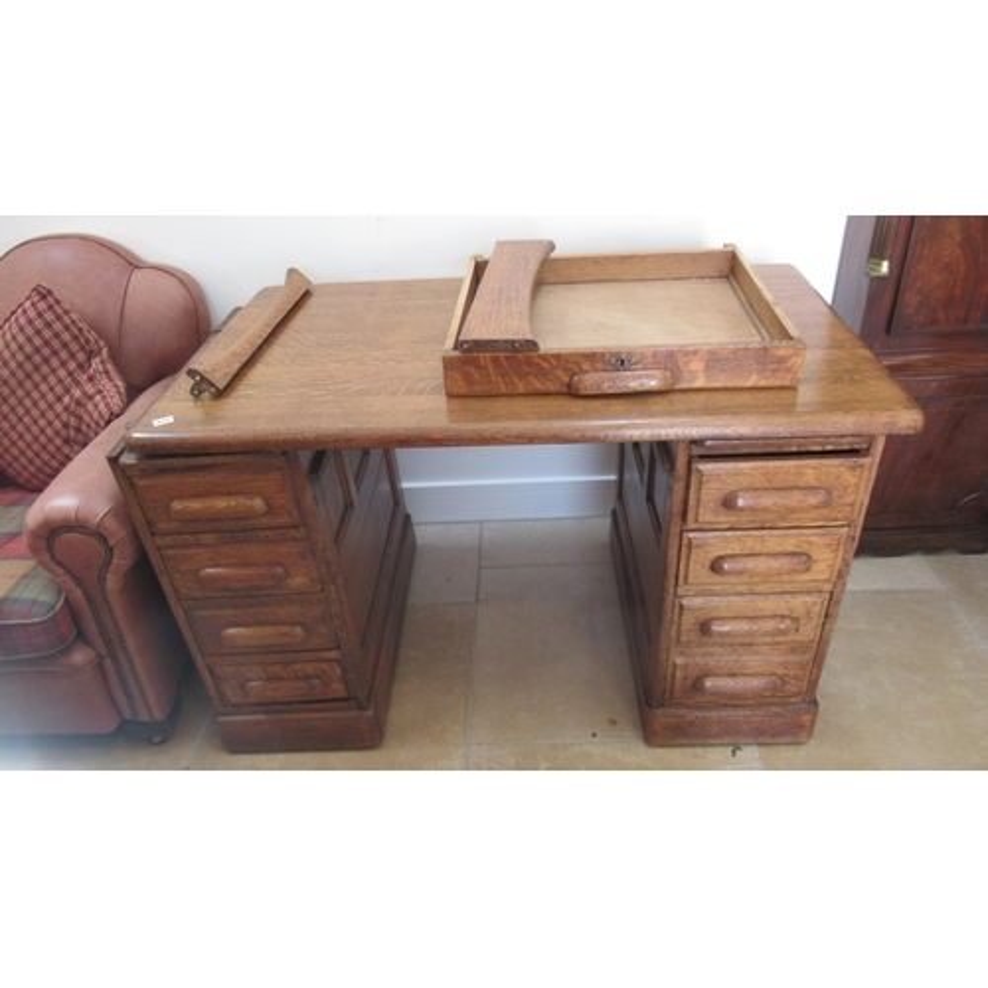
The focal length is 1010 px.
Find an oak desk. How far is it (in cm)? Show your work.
Location: (342, 526)
Edges: (135, 514), (858, 520)
Apparent size = sqrt((858 - 135)^2 + (520 - 514)^2) = 723 px
True size ≈ 129.9 cm
Distance = focal length * true size / apparent size = 1010 * 129.9 / 723 = 181.5 cm
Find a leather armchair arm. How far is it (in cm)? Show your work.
Location: (107, 572)
Edges: (80, 457), (147, 718)
Apparent size = sqrt((147 - 80)^2 + (718 - 457)^2) = 269 px
True size ≈ 49.6 cm
Distance = focal length * true size / apparent size = 1010 * 49.6 / 269 = 186.2 cm
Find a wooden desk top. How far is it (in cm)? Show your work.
Location: (408, 402)
Edges: (135, 425), (900, 390)
Apparent size = sqrt((900 - 135)^2 + (425 - 390)^2) = 766 px
True size ≈ 128.1 cm
Distance = focal length * true size / apparent size = 1010 * 128.1 / 766 = 168.9 cm
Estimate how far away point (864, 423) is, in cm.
160.3
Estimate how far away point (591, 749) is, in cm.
206.4
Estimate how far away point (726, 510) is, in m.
1.72
